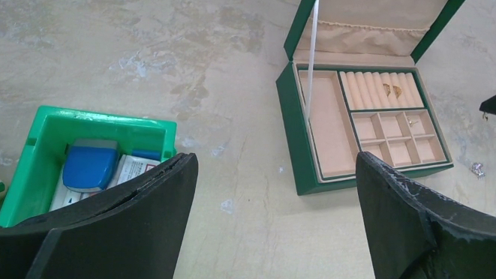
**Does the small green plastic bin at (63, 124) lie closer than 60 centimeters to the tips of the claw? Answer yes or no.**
yes

